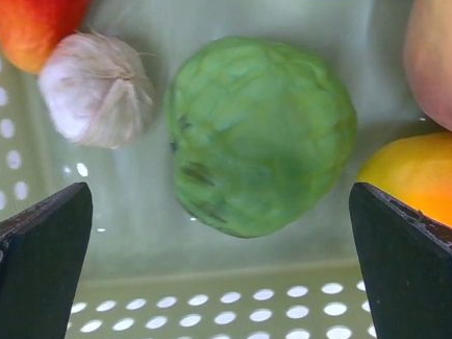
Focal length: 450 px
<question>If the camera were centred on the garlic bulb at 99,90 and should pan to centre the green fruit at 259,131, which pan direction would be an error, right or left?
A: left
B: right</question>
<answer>A</answer>
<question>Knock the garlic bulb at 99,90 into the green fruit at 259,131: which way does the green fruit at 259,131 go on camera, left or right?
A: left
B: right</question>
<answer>B</answer>
